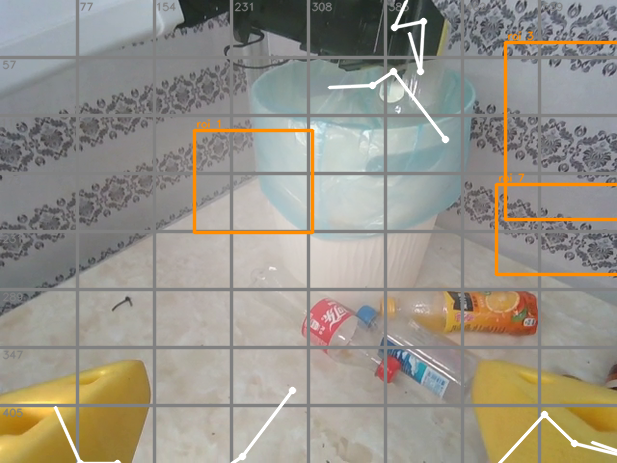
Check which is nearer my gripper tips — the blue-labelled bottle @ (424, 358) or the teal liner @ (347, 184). the teal liner
